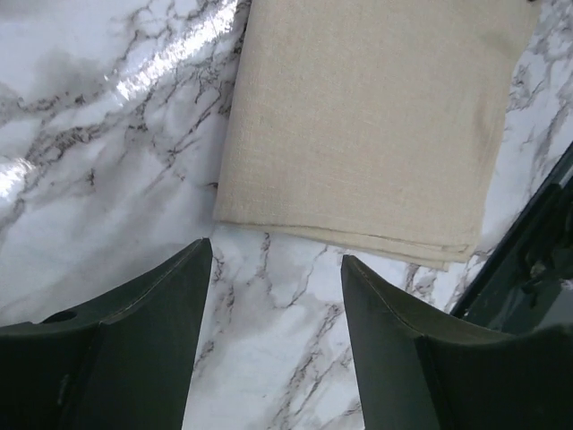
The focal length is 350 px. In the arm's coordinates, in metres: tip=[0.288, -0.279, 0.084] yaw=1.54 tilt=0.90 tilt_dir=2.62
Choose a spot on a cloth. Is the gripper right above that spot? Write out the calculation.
Cloth: at (364, 133)
Going straight down, the gripper lands at: (219, 239)
Gap right in the picture ≈ 0.106 m
Gap up in the picture ≈ 0.067 m
Picture right, in the arm's axes = (cos(yaw), sin(yaw)) = (cos(1.54), sin(1.54)) = (0.031, 1.000)
Picture up, in the arm's axes = (-sin(yaw), cos(yaw)) = (-1.000, 0.031)
Move = gap right × picture right + gap up × picture up = 0.106 × (0.031, 1.000) + 0.067 × (-1.000, 0.031) = (-0.064, 0.108) m
Goal = tip + move = (0.288, -0.279) + (-0.064, 0.108) = (0.224, -0.171) m
Distance to move = √((-0.064)² + 0.108²) = 0.126 m
Lined up (within 0.02 m)? 0.126 ≥ 0.02, so no
